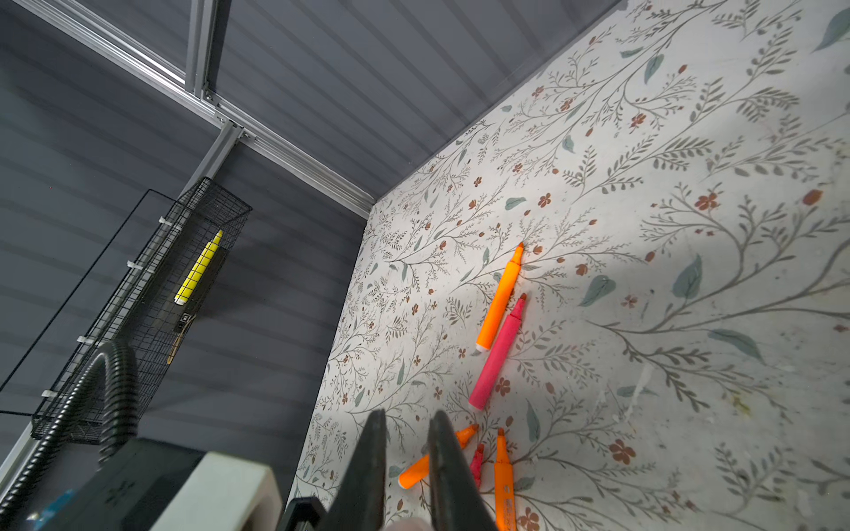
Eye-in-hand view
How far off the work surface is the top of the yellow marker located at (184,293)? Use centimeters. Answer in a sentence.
It reaches 28.9 centimeters.
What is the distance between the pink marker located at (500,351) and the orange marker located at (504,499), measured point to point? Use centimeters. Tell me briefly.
Around 11.3 centimeters.
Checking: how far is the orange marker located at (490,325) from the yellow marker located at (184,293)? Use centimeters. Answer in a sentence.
They're about 43.9 centimeters apart.
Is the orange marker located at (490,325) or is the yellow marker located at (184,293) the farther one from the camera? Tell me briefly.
Probably the yellow marker.
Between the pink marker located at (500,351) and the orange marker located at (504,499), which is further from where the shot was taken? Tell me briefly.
The pink marker.
